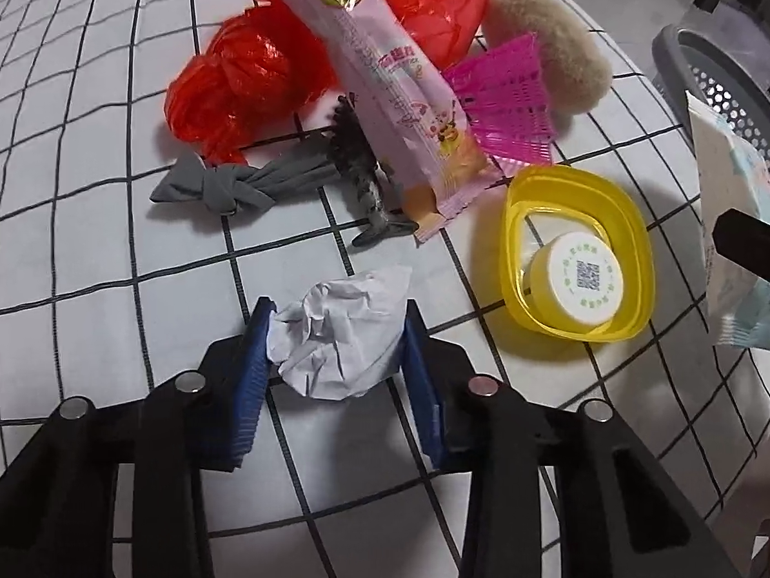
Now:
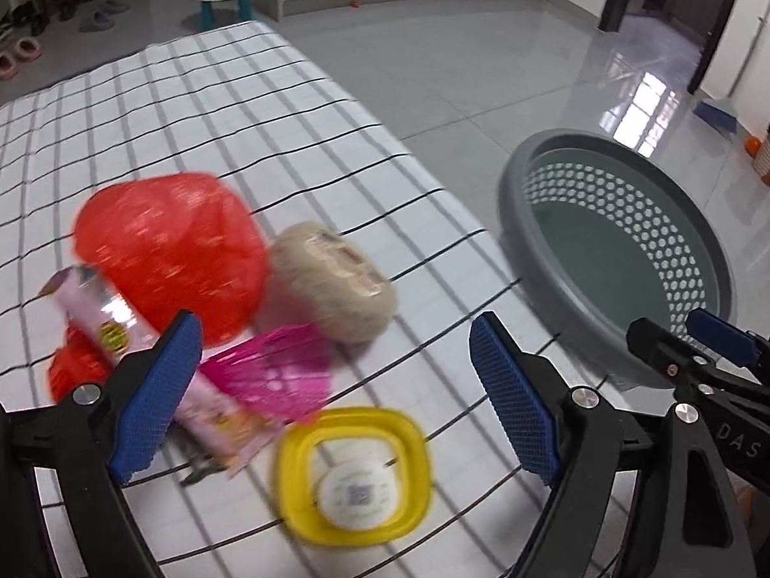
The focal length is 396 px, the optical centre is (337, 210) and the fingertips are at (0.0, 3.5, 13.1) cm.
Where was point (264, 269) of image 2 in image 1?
[482, 11]
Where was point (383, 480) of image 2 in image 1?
[609, 262]
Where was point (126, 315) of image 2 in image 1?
out of view
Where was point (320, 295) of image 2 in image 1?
[559, 31]
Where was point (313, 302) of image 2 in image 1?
[549, 37]
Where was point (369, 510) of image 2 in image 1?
[598, 297]
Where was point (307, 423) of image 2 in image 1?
[523, 182]
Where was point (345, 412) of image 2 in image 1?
[564, 177]
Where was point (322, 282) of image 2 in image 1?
[561, 19]
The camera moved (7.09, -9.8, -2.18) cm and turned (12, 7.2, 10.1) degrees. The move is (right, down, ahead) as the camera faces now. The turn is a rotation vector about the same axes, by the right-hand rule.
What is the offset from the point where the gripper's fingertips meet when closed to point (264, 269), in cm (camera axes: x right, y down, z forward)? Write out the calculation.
Same point in image 1: (482, 11)
Lens distortion: too large to triangulate
Estimated depth ≈ 20.7 cm
Right of the camera = (x - centre x) * depth / focal length = (264 - 337) * 20.7 / 396 = -3.8 cm
Down from the camera = (y - centre y) * depth / focal length = (269 - 210) * 20.7 / 396 = 3.1 cm
From the fingertips = (right, down, depth) - fingertips = (-3.8, 3.1, 20.7) - (0.0, 3.5, 13.1) = (-3.8, -0.4, 7.6) cm
Between the fingers? no
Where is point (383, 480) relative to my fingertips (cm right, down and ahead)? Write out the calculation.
Same point in image 1: (609, 262)
Lens distortion: too large to triangulate
Estimated depth ≈ 15.5 cm
Right of the camera ≈ 2.2 cm
Down from the camera ≈ 12.8 cm
From the fingertips = (right, down, depth) - fingertips = (2.2, 12.8, 15.5) - (0.0, 3.5, 13.1) = (2.2, 9.3, 2.4) cm
Between the fingers? no
